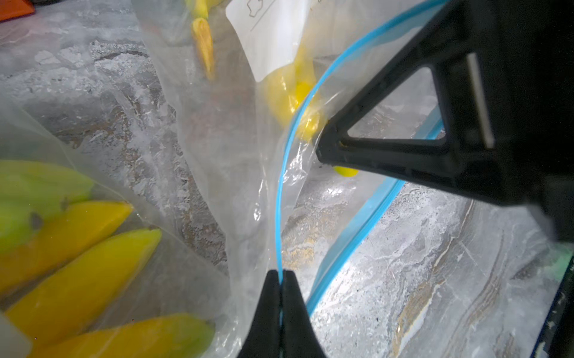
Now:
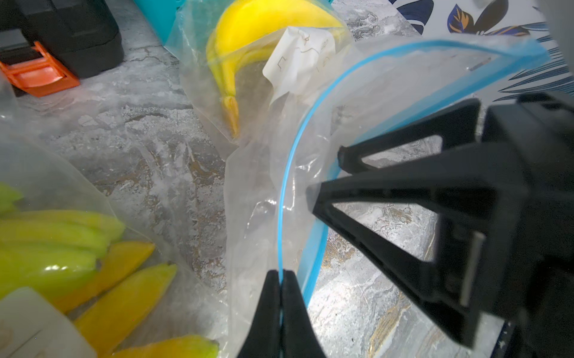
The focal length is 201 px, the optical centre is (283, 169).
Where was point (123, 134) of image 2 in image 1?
[93, 75]
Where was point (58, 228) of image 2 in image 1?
out of view
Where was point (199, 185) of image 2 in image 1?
[189, 138]
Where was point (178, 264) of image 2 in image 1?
[163, 230]
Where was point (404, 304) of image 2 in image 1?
[438, 279]
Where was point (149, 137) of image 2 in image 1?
[126, 79]
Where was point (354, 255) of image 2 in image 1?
[379, 223]
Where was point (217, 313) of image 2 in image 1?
[214, 288]
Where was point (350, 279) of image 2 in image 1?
[374, 250]
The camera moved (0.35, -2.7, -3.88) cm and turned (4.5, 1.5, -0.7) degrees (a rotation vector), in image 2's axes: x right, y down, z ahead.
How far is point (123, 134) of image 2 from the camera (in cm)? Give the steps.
Same point in image 1: (93, 75)
Lens distortion: small, but non-square pixels can throw off triangulation
Depth ≈ 20.0 cm
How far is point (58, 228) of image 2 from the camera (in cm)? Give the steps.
Same point in image 1: out of view, so can't triangulate
Depth ≈ 12.2 cm
